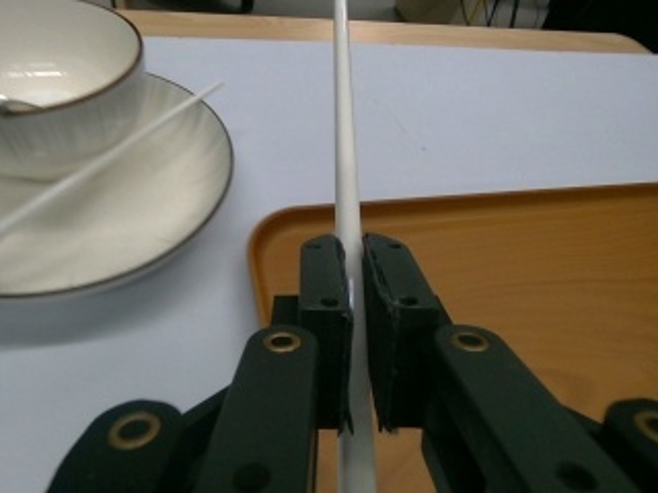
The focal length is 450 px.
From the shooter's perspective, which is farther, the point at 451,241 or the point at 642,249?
the point at 642,249

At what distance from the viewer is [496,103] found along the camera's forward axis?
401 mm

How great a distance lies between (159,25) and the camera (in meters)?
0.41

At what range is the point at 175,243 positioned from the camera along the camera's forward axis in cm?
21.8

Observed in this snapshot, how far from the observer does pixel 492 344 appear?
0.232 feet

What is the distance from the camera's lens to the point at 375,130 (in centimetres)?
34.0

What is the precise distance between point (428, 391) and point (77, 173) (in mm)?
216

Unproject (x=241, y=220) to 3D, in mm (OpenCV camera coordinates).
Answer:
(-51, -15, 258)

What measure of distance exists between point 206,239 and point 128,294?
0.169ft

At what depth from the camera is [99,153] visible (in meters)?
0.22

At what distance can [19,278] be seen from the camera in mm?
200

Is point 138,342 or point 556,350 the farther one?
point 556,350

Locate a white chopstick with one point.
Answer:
(346, 185)

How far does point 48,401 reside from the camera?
0.577ft

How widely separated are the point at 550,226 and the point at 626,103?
0.782 feet

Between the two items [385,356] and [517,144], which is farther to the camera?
[517,144]

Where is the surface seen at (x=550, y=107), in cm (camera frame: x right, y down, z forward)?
(19.8, -12.5, 41.2)

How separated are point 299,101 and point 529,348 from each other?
0.775 feet
